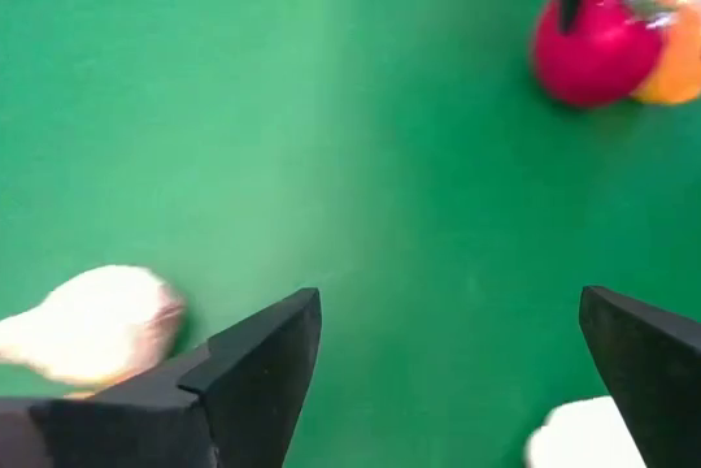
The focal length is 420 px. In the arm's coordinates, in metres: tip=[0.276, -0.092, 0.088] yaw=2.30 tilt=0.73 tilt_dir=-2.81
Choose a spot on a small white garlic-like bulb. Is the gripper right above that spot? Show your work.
Small white garlic-like bulb: at (90, 338)
Going straight down, the gripper lands at: (367, 340)
Offset right in the picture ≈ -0.099 m
Offset up in the picture ≈ -0.004 m
Picture right, in the arm's axes = (cos(yaw), sin(yaw)) = (cos(2.30), sin(2.30)) = (-0.666, 0.746)
Picture up, in the arm's axes = (-sin(yaw), cos(yaw)) = (-0.746, -0.666)
Move = offset right × picture right + offset up × picture up = -0.099 × (-0.666, 0.746) + (-0.004) × (-0.746, -0.666) = (0.069, -0.071) m
New position = tip + move = (0.276, -0.092) + (0.069, -0.071) = (0.345, -0.163) m
Length of the move = √(0.069² + (-0.071)²) = 0.099 m
Lined up (within 0.02 m)? 0.099 ≥ 0.02, so no
